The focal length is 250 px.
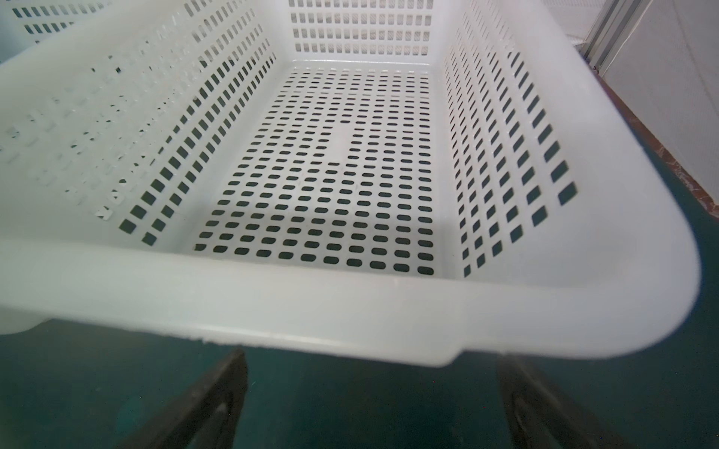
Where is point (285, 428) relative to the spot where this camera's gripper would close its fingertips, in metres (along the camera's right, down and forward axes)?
(-0.043, 0.051, 0.034)

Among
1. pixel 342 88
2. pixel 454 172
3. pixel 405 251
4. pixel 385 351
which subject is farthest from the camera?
pixel 342 88

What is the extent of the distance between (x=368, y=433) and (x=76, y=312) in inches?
4.90

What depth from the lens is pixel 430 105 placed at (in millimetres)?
266

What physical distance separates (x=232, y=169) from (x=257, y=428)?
178 mm

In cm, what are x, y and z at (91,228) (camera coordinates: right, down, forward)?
(-15.0, 0.6, 13.5)

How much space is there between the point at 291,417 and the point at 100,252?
0.114 metres

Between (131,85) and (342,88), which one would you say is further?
(342,88)

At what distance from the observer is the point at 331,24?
0.968 feet

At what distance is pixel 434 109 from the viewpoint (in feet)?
0.856

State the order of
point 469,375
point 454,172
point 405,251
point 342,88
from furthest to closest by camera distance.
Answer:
point 342,88, point 454,172, point 405,251, point 469,375

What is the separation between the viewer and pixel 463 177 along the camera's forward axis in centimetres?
18.0

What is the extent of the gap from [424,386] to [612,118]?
13.8 cm

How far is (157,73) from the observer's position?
6.78 inches

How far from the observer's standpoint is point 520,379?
8.1 cm

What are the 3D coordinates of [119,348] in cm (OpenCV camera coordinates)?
(-15.3, 7.4, 15.2)

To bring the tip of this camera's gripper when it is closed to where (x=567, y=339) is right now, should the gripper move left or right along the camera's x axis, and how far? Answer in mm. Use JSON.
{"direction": "right", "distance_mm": 41}

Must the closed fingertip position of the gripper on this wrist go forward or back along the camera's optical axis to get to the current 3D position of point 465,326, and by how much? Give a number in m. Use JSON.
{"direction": "back", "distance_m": 0.042}

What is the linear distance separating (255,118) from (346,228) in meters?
0.162

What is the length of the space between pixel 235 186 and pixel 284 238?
69 millimetres

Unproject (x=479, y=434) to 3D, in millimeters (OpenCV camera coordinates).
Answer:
(53, 100, 124)

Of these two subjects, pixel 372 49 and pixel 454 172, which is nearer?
pixel 454 172

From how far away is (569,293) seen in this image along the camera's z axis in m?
0.056

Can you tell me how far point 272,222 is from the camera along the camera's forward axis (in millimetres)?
188

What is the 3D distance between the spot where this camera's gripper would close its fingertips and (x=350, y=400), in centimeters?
5.7

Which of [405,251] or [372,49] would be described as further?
[372,49]

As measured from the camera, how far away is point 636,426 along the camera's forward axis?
4.82 inches
